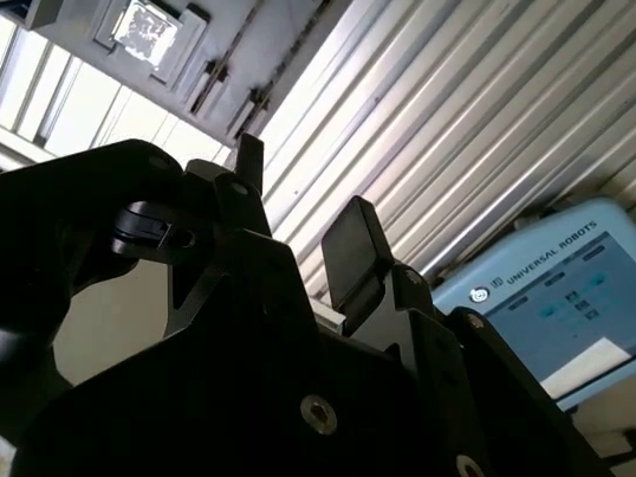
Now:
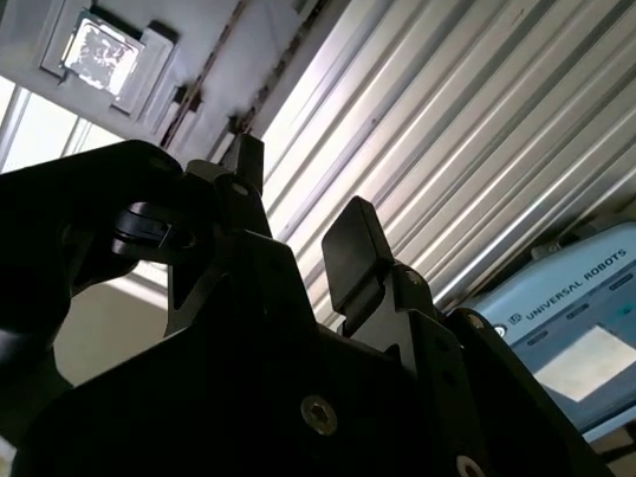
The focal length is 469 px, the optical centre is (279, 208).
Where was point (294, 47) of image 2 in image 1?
[309, 30]
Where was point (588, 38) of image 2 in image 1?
[566, 31]
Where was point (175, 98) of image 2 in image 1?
[206, 70]
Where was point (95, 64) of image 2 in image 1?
[139, 38]
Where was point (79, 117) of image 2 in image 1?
[122, 85]
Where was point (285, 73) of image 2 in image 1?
[300, 53]
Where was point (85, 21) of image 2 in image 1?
[134, 1]
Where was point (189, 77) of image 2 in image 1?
[218, 53]
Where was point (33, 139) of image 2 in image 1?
[81, 103]
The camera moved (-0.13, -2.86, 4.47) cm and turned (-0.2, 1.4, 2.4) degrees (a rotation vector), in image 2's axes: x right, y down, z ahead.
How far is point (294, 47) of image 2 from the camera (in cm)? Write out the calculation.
Same point in image 1: (309, 30)
Lens distortion: small
Without the rotation = (309, 30) rotated by (0.2, -1.4, -2.4) degrees = (290, 27)
Disparity in y = 27 - 47 = -20 px
Pixels from centre = 27 - 208 = -181 px
Depth = (focal length * move down - pixels from centre * move ahead) / disparity = (469 * (-2.86) - (-181) * 4.47) / (-20) = (-1341.34 - (-809.07)) / (-20) = -532.27 / (-20) = 26.6 cm
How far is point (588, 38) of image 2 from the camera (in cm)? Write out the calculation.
Same point in image 1: (566, 31)
Lens distortion: small
Without the rotation = (566, 31) rotated by (0.2, -1.4, -2.4) degrees = (543, 20)
Disparity in x = 543 - 588 = -45 px
Pixels from centre = 543 - 279 = 264 px
Depth = (focal length * move right - pixels from centre * move ahead) / disparity = (469 * (-0.13) - 264 * 4.47) / (-45) = (-60.97 - 1180.08) / (-45) = -1241.05 / (-45) = 27.6 cm
